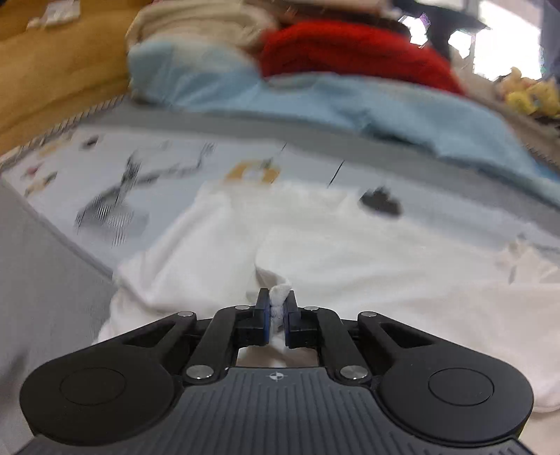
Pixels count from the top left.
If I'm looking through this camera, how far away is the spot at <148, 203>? 28.7 centimeters
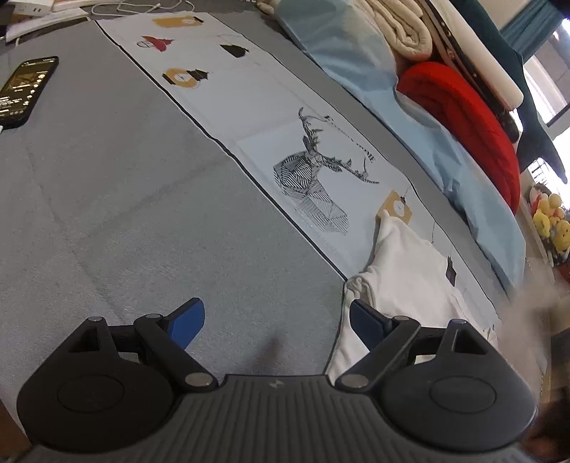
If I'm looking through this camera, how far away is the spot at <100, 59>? 27.3 centimeters
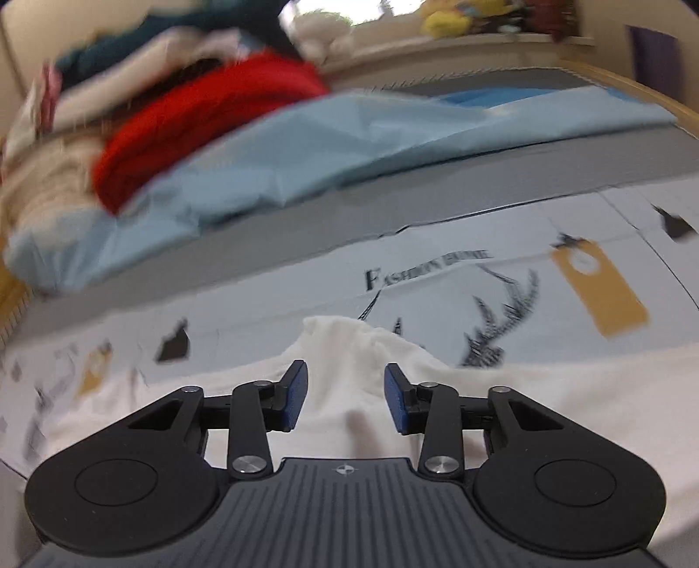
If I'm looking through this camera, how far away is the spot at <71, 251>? 60.0 centimeters
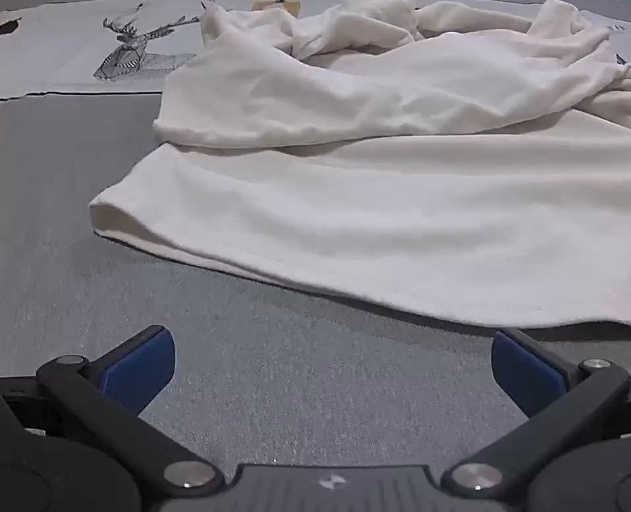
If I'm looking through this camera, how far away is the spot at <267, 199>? 31.9 centimeters
